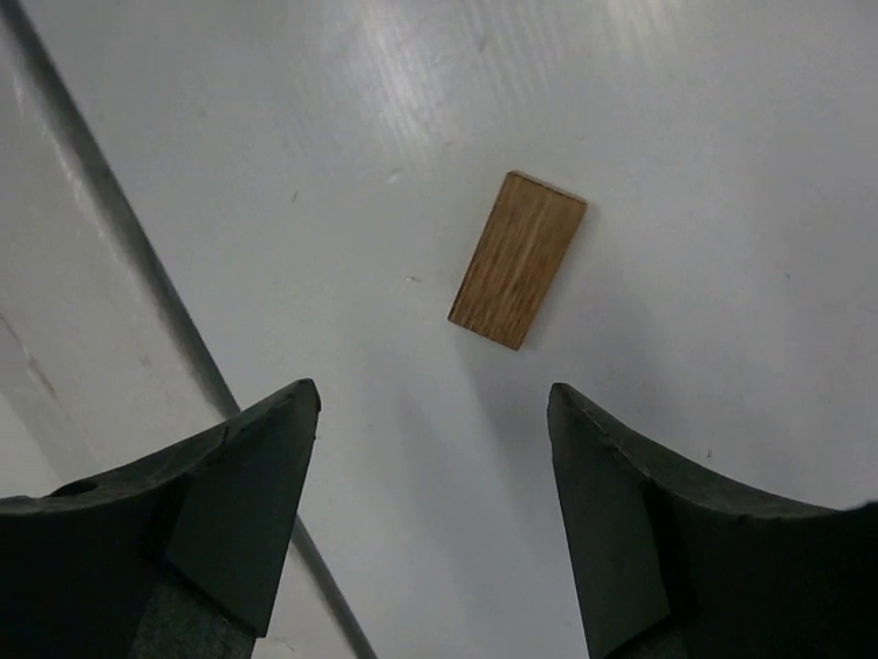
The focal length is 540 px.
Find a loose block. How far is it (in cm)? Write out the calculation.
Location: (519, 260)
Endpoints: (486, 336), (549, 184)
Size in the image = sqrt((549 - 486)^2 + (336 - 184)^2) = 165 px
True size ≈ 5.9 cm
Distance = focal length * true size / size in the image = 540 * 5.9 / 165 = 19.3 cm
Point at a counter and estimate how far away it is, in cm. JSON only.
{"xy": [714, 165], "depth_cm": 18.1}
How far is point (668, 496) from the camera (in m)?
0.072
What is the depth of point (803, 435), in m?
0.204
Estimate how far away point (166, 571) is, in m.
0.074
